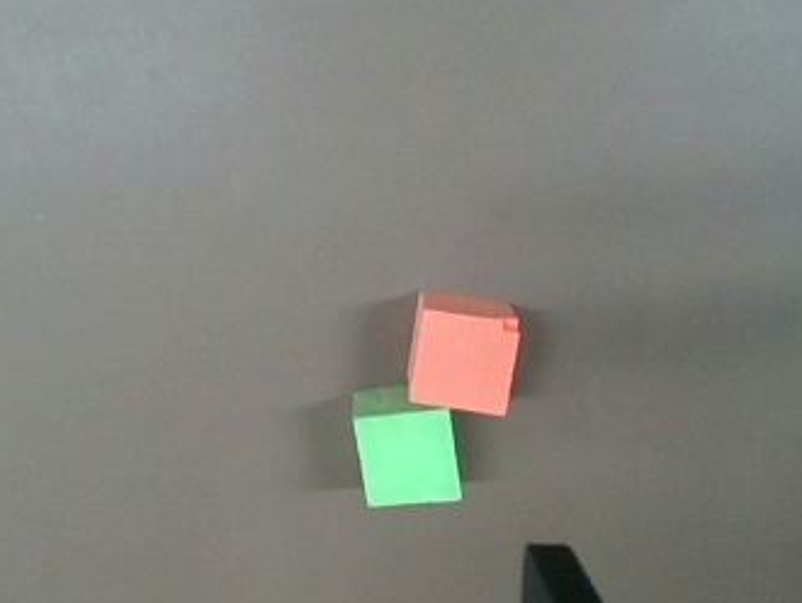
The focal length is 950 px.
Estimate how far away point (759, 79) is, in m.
0.600
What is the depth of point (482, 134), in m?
0.613
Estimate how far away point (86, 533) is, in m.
0.664
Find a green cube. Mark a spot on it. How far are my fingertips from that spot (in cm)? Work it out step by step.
Where the fingertips would meet: at (247, 592), depth ≈ 16.4 cm
Green cube: at (404, 438), depth ≈ 58.8 cm
Ahead = object depth - fingertip depth = 58.8 - 16.4 = 42.4 cm
Right of the fingertips ≈ 7.1 cm
Down from the fingertips ≈ 6.4 cm
Total distance = sqrt(ahead^2 + right^2 + down^2) = sqrt(42.4^2 + 7.1^2 + 6.4^2) = 43.5 cm
